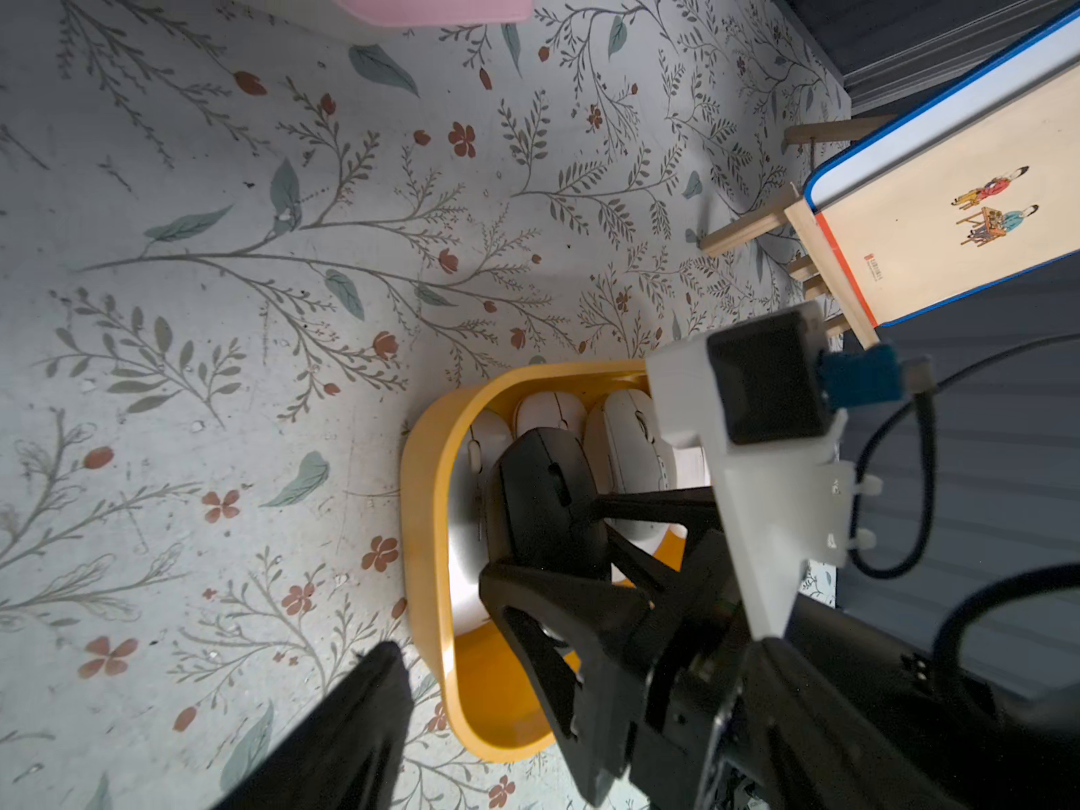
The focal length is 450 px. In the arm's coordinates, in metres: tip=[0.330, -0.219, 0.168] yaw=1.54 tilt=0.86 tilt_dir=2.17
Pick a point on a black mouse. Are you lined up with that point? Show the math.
Black mouse: pixel (541, 491)
Going straight down, the gripper lands at: (344, 524)
Offset right in the picture ≈ 0.050 m
Offset up in the picture ≈ 0.018 m
Picture right, in the arm's axes = (cos(yaw), sin(yaw)) = (cos(1.54), sin(1.54)) = (0.031, 1.000)
Picture up, in the arm's axes = (-sin(yaw), cos(yaw)) = (-1.000, 0.031)
Move = offset right × picture right + offset up × picture up = 0.050 × (0.031, 1.000) + 0.018 × (-1.000, 0.031) = (-0.016, 0.051) m
Goal = tip + move = (0.330, -0.219) + (-0.016, 0.051) = (0.314, -0.168) m
Distance to move = √((-0.016)² + 0.051²) = 0.053 m
Lined up (within 0.02 m)? 0.053 ≥ 0.02, so no
